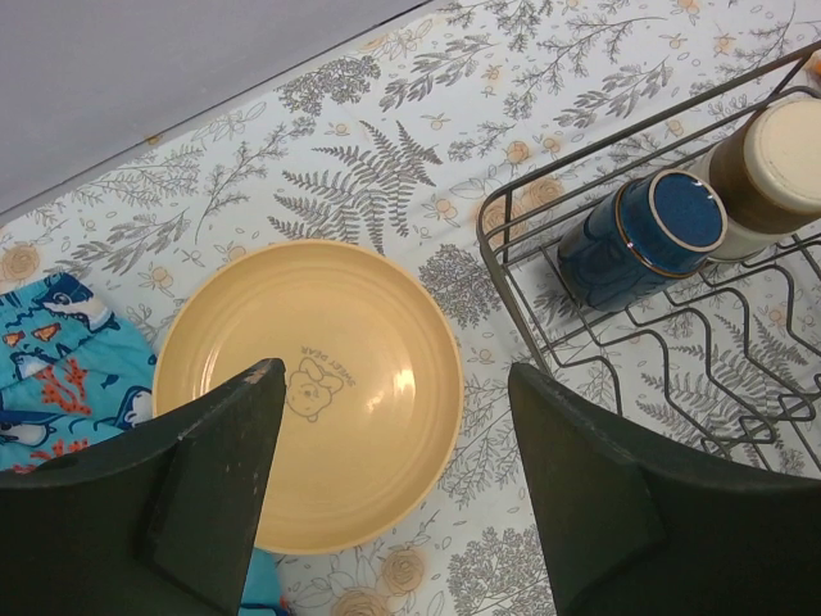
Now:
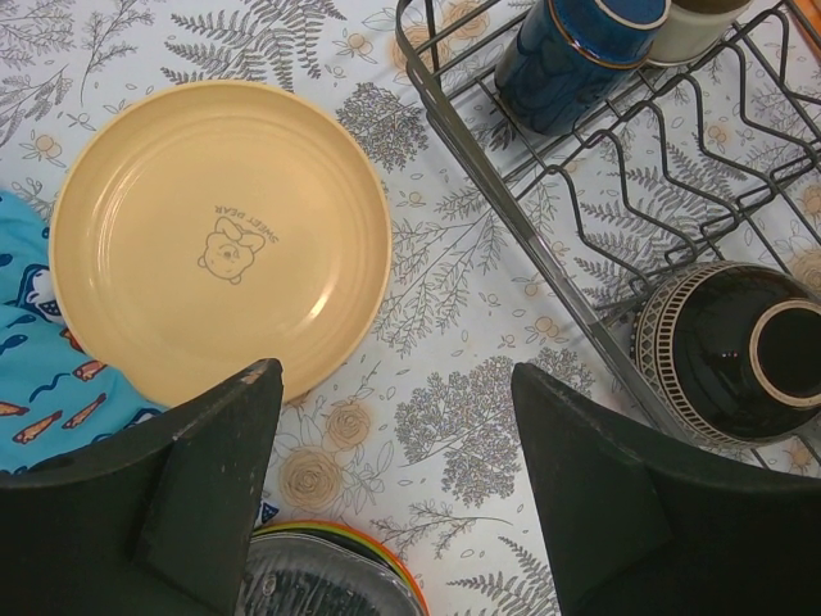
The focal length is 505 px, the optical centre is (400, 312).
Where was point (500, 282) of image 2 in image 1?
hidden
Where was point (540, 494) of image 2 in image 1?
on the gripper
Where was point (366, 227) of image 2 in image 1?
[438, 382]
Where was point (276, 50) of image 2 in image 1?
[370, 208]
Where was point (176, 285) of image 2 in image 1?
hidden
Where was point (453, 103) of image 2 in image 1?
[523, 270]
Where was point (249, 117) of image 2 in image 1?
[342, 270]
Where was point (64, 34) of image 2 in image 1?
[190, 181]
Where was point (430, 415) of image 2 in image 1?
[482, 569]
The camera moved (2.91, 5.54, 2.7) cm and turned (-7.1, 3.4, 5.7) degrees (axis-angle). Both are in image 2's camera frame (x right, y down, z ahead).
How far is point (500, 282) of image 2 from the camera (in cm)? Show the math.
In image 1: hidden, so can't triangulate
Depth by eye ≈ 32.9 cm
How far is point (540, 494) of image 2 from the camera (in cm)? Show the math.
In image 1: it moves with the camera, so can't triangulate
Depth by eye ≈ 12.3 cm
